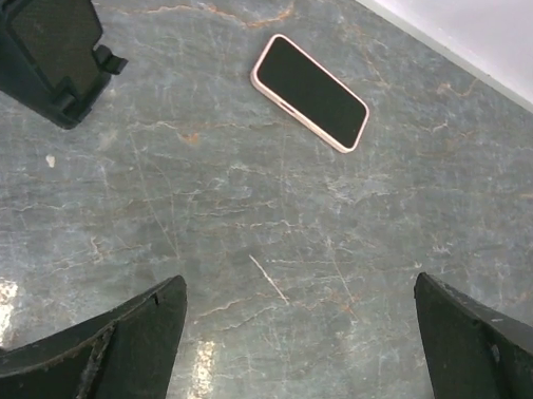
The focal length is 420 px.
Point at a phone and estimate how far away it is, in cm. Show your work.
Pixel: (288, 75)
Endpoints: (260, 55), (362, 132)
Apparent size = √((362 - 260)² + (132 - 55)²) = 128 px
True size ≈ 15.2 cm
Depth = focal length × true size / apparent size = 420 × 15.2 / 128 = 49.9 cm
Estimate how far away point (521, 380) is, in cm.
7.7
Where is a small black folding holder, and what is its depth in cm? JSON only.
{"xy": [30, 40], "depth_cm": 26.7}
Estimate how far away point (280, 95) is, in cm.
46.2
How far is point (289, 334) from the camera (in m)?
0.451
